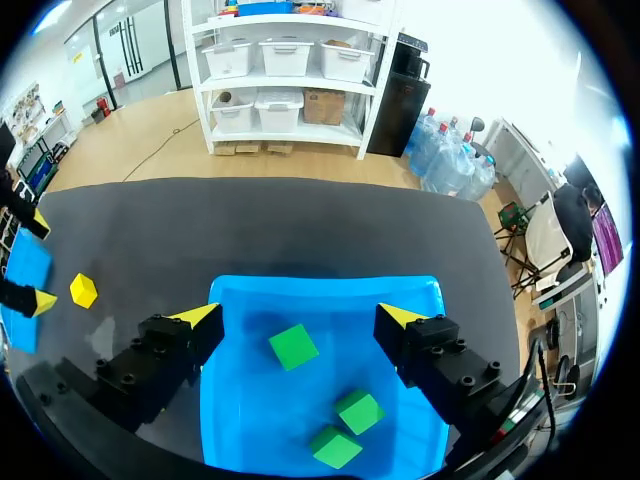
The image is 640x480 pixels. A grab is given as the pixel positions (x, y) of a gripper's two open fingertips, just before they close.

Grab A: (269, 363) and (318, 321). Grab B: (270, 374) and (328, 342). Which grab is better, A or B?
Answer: B

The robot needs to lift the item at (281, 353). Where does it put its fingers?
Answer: [[261, 362], [328, 337]]

